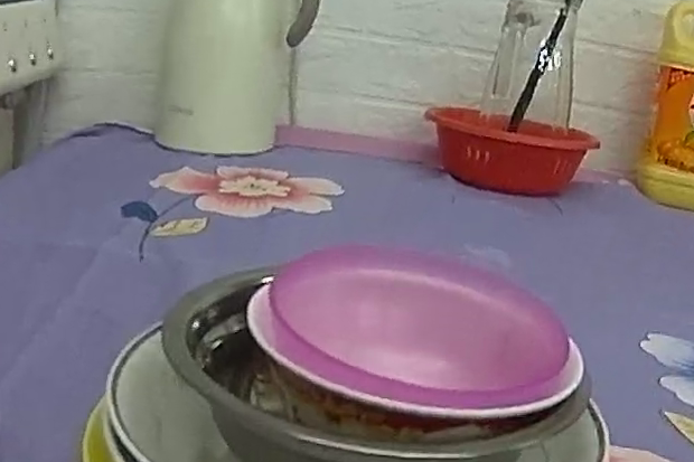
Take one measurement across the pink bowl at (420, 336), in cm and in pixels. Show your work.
Physical span ≈ 11.1 cm
Edges: (246, 309), (582, 365)
Span in the image = √((582 - 246)² + (365 - 309)²) = 341 px
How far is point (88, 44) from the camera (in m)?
0.903
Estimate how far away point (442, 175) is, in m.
0.868
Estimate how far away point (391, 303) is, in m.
0.313
